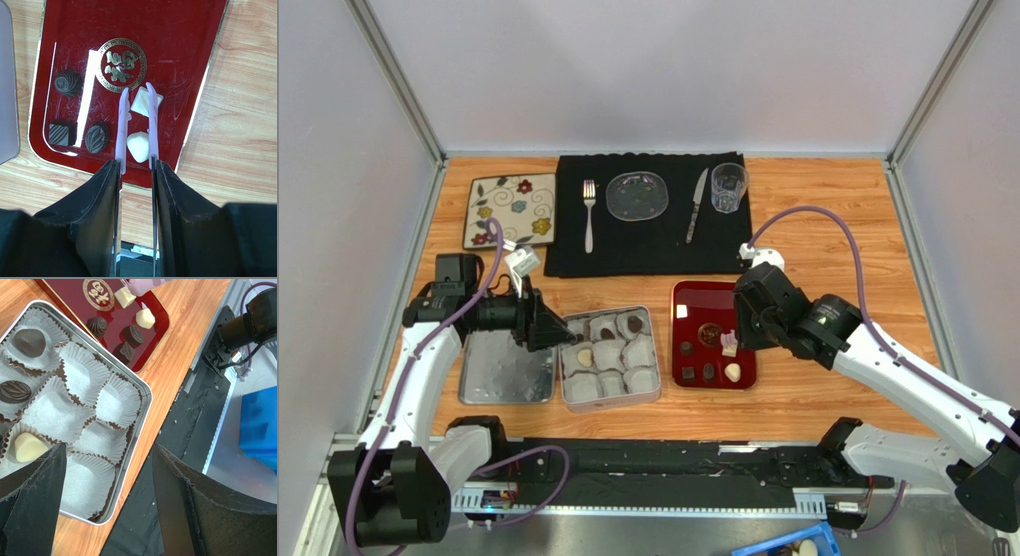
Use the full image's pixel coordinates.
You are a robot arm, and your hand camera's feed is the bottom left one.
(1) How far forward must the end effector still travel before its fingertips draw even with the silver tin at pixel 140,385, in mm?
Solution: About 169 millimeters.
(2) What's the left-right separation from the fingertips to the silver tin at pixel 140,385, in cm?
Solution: Right 3.9 centimeters.
